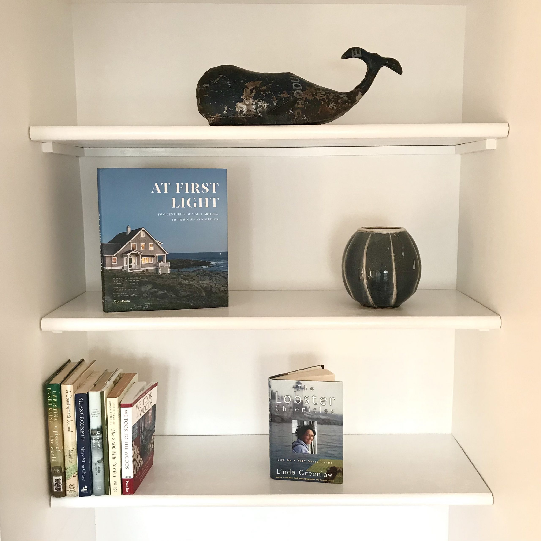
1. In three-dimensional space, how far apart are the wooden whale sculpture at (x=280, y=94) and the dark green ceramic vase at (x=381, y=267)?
0.4 m
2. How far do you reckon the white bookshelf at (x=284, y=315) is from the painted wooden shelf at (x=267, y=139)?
0.4 m
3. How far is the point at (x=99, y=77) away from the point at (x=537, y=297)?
1.1 m
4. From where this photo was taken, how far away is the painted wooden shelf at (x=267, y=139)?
1.6 m
